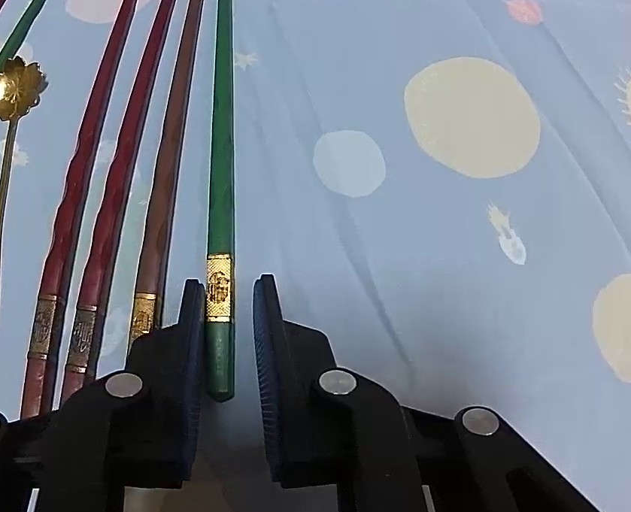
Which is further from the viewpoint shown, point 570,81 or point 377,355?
point 570,81

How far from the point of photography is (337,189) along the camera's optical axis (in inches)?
5.59

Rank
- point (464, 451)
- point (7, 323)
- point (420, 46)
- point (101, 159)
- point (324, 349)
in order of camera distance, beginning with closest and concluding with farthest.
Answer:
point (464, 451) → point (324, 349) → point (7, 323) → point (101, 159) → point (420, 46)

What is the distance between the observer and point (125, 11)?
17.2 centimetres

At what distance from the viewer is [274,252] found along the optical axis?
0.439 feet

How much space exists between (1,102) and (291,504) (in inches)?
6.87

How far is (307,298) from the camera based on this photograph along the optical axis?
0.13 m

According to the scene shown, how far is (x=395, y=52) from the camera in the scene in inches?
6.48

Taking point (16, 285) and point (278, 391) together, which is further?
point (16, 285)

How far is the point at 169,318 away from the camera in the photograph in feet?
0.41

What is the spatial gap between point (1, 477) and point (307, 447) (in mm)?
50

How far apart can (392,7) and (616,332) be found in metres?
0.15

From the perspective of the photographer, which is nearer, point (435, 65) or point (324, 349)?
point (324, 349)

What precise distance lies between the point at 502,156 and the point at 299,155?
0.228ft

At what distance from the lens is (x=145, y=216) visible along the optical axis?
0.449 ft

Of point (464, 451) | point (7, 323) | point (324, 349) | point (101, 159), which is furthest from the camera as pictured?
point (101, 159)

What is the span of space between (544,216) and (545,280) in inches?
0.86

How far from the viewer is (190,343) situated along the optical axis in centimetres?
9.5

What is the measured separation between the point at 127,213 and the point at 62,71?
81mm

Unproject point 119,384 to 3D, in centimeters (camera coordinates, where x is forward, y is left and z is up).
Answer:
(7.6, 3.4, -2.4)

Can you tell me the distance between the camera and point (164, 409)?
0.252 ft

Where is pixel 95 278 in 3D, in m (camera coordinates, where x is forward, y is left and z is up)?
(0.128, 0.064, -0.008)

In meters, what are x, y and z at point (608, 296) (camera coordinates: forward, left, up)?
(0.129, -0.095, -0.017)
